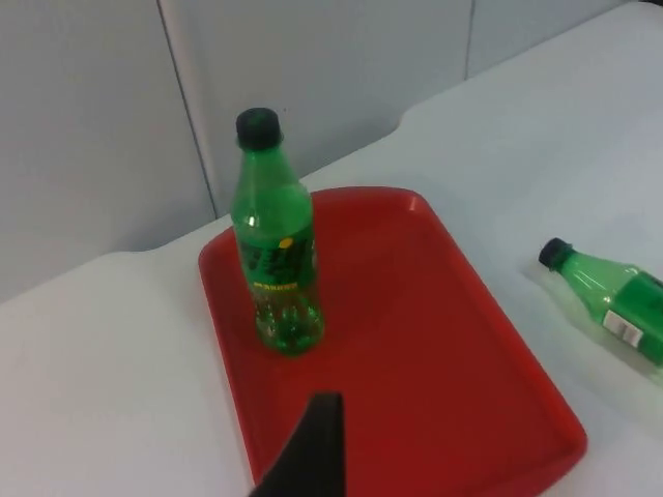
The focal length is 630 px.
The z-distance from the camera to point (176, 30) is 59.3 cm.
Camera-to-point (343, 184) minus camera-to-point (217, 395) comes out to 19.7 cm.
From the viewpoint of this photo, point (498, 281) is 63.6 cm away.
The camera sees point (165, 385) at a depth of 57.1 cm.
